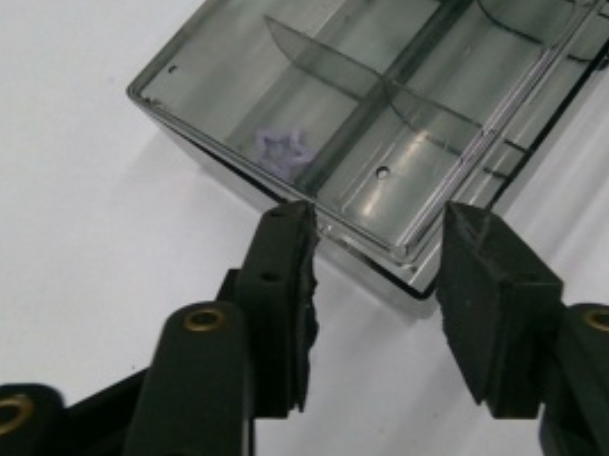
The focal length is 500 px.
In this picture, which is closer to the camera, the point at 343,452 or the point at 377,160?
the point at 343,452

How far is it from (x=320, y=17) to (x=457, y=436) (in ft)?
0.603

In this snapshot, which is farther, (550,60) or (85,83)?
(85,83)

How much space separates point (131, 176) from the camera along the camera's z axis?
0.739 ft

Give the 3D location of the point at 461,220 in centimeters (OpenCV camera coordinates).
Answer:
(3.2, -0.2, 9.9)

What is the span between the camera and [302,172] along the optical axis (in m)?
0.199

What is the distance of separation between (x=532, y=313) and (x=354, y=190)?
0.121 metres

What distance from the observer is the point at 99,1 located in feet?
0.895

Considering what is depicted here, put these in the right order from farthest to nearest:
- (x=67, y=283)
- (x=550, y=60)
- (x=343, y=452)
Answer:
(x=67, y=283), (x=550, y=60), (x=343, y=452)

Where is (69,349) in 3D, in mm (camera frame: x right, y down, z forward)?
(-93, 48, 202)

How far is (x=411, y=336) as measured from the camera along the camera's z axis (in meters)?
0.168

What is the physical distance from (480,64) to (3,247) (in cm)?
22.0

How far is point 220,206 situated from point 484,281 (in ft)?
0.471

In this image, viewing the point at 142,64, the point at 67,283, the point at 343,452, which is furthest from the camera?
the point at 142,64

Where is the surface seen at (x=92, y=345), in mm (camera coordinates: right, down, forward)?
(-83, 46, 200)

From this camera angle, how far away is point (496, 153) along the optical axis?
16.6 cm

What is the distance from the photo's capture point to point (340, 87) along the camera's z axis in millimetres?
208

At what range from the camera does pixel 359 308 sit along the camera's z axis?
17.6 centimetres

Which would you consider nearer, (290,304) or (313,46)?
(290,304)

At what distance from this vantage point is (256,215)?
20.1cm

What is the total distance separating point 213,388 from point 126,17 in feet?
0.827

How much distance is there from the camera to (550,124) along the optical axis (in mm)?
136

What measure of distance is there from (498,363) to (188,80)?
159 millimetres
